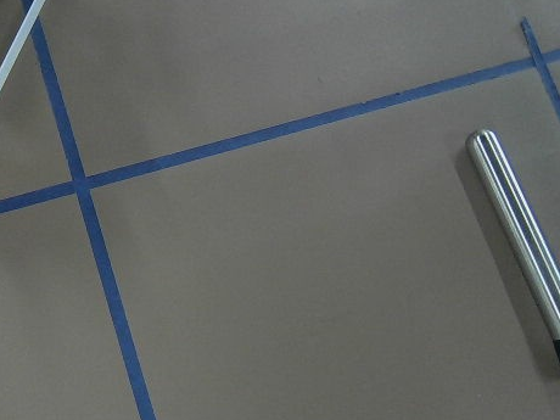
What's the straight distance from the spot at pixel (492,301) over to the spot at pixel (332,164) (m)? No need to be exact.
0.17 metres
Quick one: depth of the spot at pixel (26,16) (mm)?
437 millimetres
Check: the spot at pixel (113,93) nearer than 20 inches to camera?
yes
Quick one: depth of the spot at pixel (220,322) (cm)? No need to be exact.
41 centimetres
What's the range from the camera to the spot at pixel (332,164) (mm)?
458 millimetres
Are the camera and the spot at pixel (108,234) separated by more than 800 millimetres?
no
